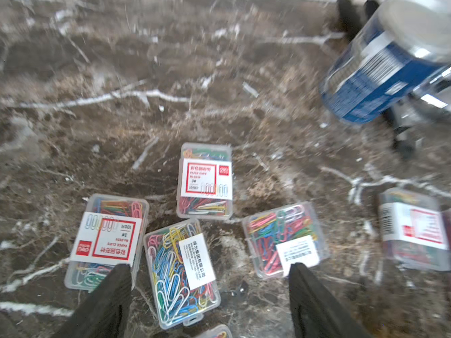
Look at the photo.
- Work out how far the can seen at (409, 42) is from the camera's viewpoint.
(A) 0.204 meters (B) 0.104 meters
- (A)
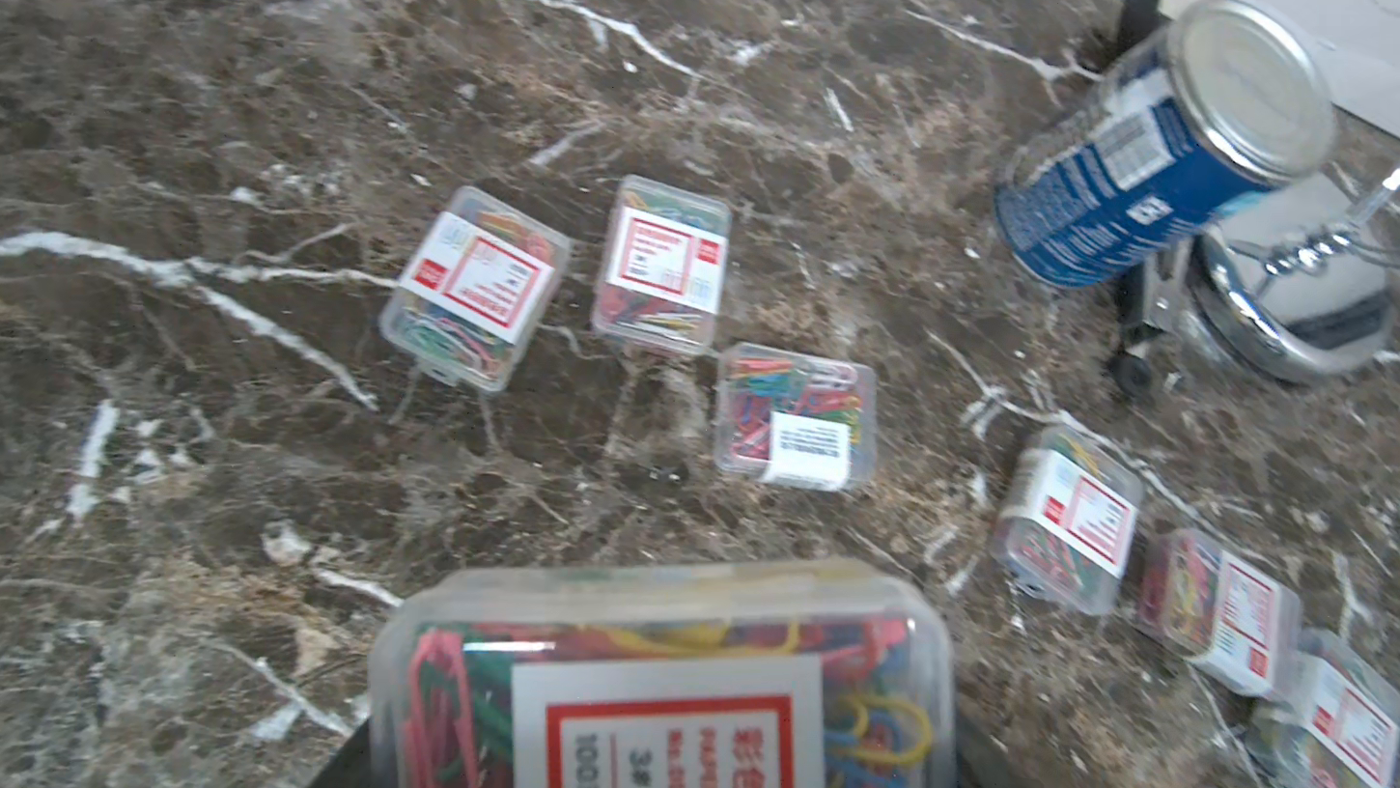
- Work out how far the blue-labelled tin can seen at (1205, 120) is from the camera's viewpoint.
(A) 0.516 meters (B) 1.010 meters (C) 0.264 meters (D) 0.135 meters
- (C)
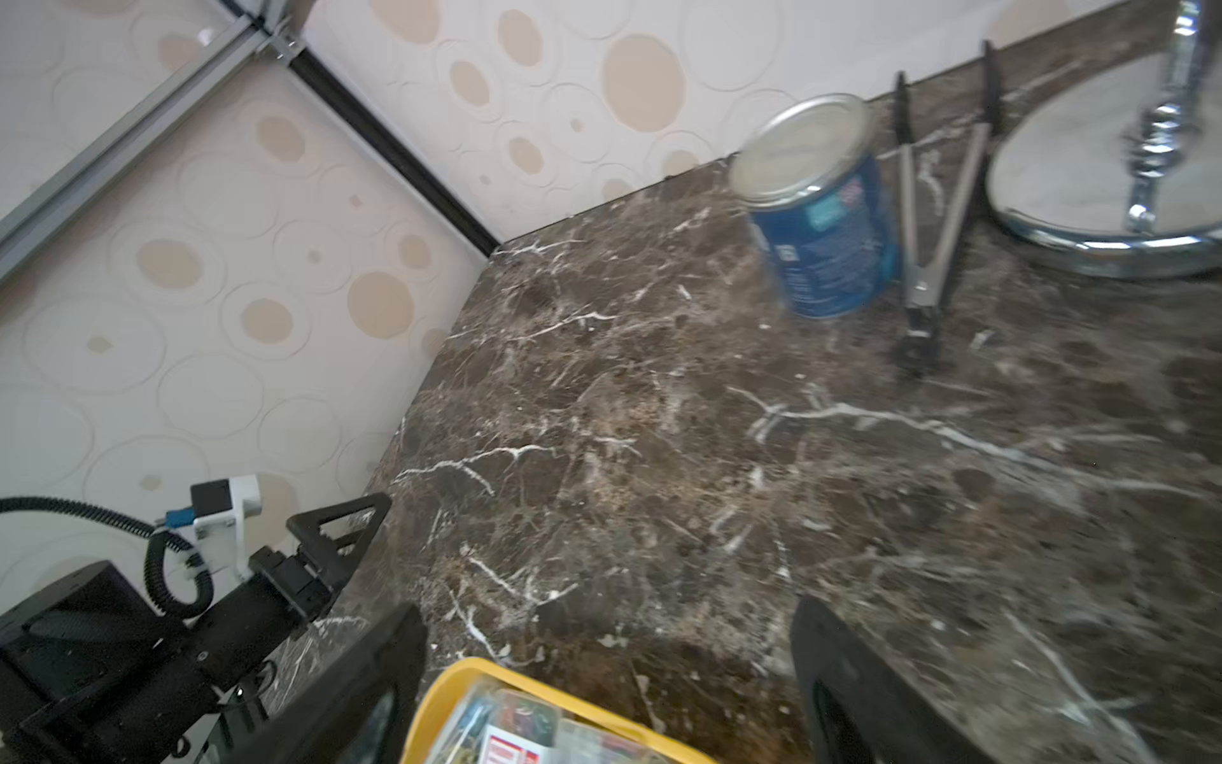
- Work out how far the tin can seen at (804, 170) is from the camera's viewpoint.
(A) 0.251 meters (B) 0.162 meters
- (A)
